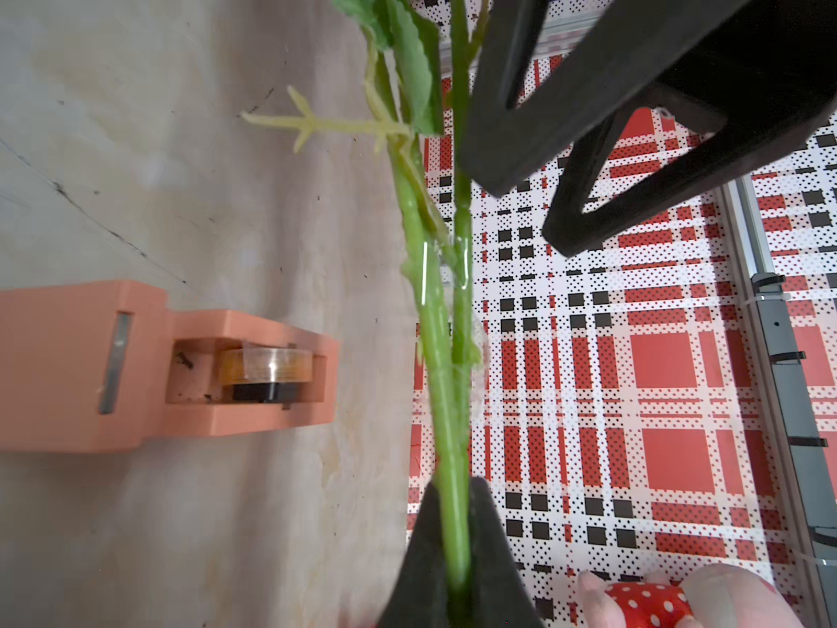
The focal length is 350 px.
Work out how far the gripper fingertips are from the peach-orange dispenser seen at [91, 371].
11 centimetres
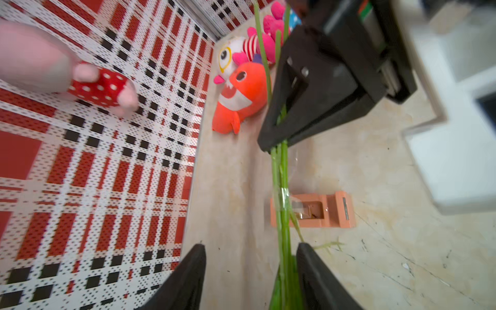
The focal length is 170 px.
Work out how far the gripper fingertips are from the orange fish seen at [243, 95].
30 centimetres
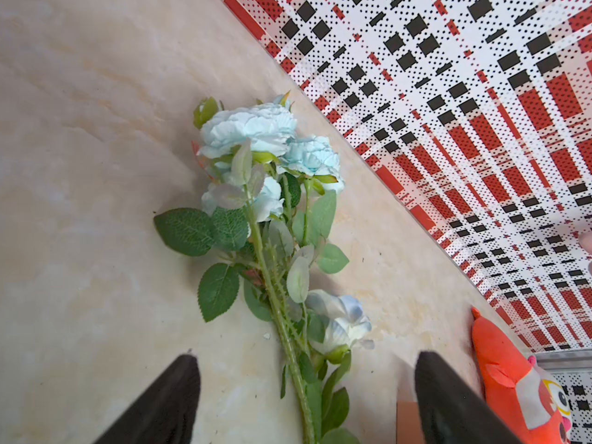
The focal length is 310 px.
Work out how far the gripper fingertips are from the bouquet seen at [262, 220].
17 centimetres
